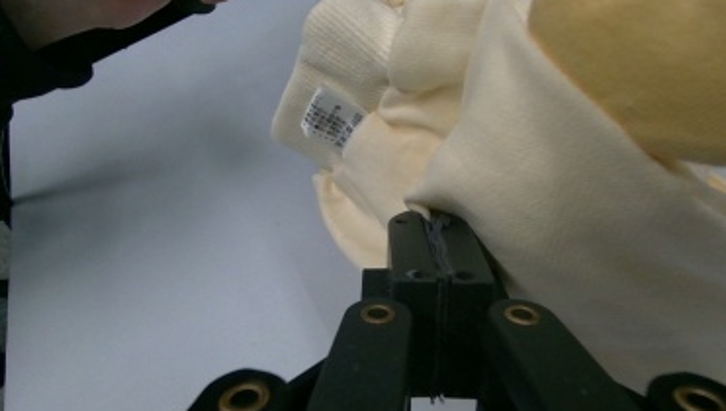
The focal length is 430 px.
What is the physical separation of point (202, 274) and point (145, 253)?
5.2 centimetres

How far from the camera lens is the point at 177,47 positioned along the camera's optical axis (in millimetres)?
452

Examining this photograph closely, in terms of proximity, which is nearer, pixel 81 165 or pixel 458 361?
pixel 458 361

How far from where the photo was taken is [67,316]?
0.26 meters

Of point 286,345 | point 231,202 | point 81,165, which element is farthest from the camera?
point 81,165

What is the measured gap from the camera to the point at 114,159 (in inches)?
14.03

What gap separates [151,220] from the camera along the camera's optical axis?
0.974 feet

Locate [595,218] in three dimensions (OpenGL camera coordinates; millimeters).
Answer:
(43, -2, -76)

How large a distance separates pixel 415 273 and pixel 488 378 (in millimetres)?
22

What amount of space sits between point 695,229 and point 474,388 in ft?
0.16

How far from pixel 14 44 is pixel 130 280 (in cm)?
13.9

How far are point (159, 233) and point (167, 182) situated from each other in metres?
0.05

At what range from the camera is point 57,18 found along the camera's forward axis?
0.735 feet

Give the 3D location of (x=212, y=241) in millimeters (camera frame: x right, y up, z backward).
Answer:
(-93, -23, -268)

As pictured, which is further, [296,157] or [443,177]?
[296,157]

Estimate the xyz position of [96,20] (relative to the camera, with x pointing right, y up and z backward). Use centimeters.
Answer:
(-14.0, 9.7, -23.0)

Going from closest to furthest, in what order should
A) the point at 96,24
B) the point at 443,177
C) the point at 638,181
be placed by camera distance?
the point at 638,181 < the point at 443,177 < the point at 96,24

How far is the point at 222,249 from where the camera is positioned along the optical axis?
0.26 metres

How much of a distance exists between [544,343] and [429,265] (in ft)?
0.09

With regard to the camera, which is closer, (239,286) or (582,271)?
(582,271)

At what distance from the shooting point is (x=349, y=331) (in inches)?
2.58

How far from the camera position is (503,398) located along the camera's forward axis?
0.07 m

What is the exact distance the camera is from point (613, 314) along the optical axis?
0.08 metres
